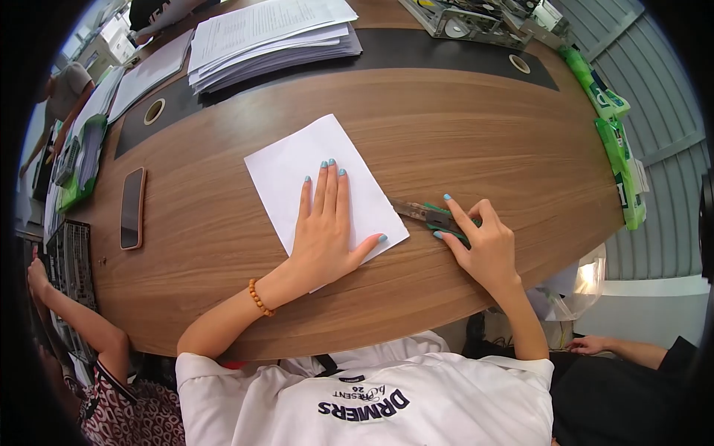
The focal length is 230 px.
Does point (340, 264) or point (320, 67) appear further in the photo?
point (320, 67)

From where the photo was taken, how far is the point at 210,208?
28.2 centimetres

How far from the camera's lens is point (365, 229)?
294 millimetres

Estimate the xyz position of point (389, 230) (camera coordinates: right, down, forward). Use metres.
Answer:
(0.030, 0.005, 0.292)

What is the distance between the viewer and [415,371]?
0.24m

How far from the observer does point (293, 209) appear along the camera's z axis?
0.29 metres

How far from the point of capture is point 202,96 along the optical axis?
0.994 ft

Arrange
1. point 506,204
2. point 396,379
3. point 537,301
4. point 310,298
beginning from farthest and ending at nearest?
point 537,301, point 506,204, point 310,298, point 396,379

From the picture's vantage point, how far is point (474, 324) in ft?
3.28

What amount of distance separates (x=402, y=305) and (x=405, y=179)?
0.17m

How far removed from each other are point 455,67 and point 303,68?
1.130ft

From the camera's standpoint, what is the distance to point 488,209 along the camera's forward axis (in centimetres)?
25.6

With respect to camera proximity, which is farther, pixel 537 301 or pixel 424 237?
pixel 537 301

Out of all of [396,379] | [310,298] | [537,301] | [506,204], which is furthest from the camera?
[537,301]

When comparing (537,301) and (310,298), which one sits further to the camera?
(537,301)

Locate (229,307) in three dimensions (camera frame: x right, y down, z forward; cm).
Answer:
(-16.4, 9.7, 22.7)

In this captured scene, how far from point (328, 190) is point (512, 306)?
0.29 meters

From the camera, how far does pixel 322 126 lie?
308 mm

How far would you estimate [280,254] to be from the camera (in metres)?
0.28

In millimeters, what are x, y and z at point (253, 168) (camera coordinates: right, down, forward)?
(-162, -82, 294)

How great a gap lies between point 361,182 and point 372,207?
0.04m

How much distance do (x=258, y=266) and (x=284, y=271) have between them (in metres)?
0.06

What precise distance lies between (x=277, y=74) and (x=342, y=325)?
42.2 cm
